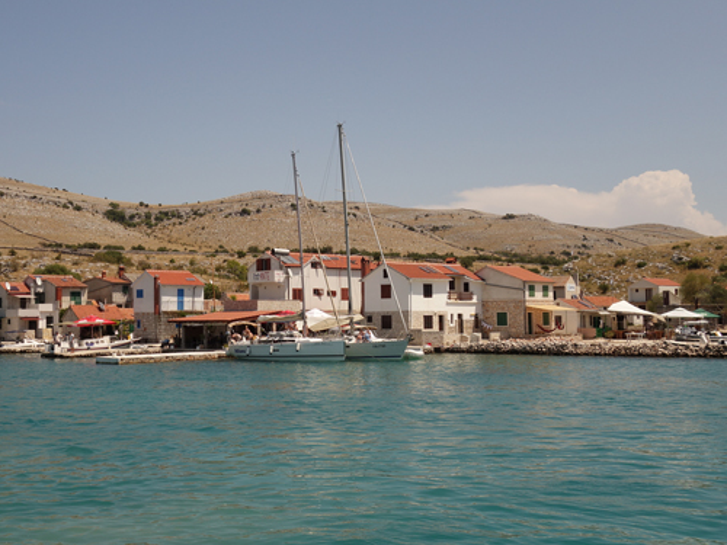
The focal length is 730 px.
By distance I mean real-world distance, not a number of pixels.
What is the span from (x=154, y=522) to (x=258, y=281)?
52385 mm

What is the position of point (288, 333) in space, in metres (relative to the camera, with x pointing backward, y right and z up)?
(-52.20, -5.48, -4.44)

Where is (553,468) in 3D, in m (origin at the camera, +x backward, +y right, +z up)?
(-17.19, 4.27, -4.48)

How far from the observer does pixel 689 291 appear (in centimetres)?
8399

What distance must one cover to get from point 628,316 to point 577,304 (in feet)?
39.1

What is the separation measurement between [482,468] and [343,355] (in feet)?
109

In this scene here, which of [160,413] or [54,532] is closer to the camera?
[54,532]

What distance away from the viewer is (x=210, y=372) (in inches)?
1704

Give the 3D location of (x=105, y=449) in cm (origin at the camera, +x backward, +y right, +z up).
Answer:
(-1928, -707, -487)

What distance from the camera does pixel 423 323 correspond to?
58.2m

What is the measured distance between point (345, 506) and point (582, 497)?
4.61m

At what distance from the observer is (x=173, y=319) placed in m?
60.4

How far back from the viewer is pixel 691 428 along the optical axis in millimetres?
23393

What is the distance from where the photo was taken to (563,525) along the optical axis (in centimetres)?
1272

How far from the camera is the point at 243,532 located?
1197cm

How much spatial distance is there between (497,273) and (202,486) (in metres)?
49.6

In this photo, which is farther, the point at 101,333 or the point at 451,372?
the point at 101,333

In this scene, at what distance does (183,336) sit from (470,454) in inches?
1814

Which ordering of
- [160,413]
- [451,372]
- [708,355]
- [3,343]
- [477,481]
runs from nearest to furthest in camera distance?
[477,481] → [160,413] → [451,372] → [708,355] → [3,343]

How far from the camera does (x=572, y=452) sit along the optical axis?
19.1 meters

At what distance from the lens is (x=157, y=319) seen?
62.8 m

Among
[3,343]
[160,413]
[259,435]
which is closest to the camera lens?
[259,435]

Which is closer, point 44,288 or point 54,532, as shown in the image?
point 54,532
